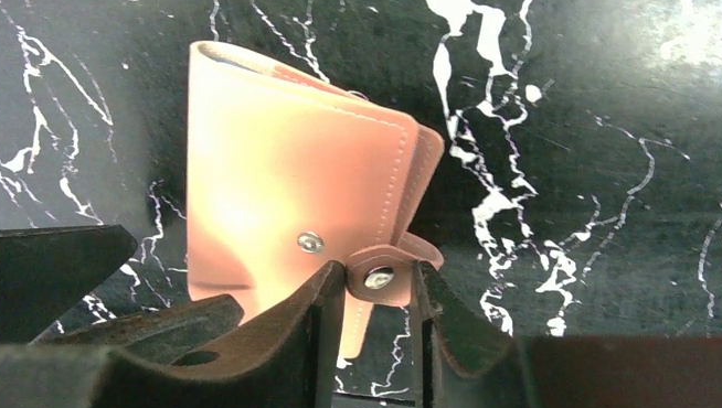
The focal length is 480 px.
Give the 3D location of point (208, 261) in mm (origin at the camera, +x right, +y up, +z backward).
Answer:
(-56, -21, -180)

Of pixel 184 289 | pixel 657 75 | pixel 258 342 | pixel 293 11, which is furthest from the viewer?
pixel 184 289

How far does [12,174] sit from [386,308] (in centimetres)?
17.2

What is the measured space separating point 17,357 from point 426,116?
0.416ft

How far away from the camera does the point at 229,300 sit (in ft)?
0.532

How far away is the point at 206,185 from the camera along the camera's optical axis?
0.533 feet

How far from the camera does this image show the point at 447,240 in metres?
0.169

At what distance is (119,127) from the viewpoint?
0.613ft

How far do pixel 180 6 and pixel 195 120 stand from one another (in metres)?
0.036

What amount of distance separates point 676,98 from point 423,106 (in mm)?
70

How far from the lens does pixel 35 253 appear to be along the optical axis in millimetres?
179

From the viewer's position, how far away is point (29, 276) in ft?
0.589

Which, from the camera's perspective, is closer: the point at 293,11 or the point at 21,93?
the point at 293,11

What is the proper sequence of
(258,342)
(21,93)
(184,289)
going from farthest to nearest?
(184,289), (21,93), (258,342)

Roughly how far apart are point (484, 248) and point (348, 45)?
0.082m

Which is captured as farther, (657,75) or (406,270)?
(406,270)

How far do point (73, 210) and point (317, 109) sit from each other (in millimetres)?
145

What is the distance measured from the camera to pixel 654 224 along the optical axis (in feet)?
0.468

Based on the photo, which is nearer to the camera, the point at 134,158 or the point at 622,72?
the point at 622,72

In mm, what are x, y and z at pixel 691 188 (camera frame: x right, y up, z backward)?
(98, 5, -133)

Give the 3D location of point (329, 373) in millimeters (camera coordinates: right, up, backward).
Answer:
(-8, -42, -120)

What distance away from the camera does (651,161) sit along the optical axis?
0.436 ft

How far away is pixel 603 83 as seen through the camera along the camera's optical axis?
0.416ft
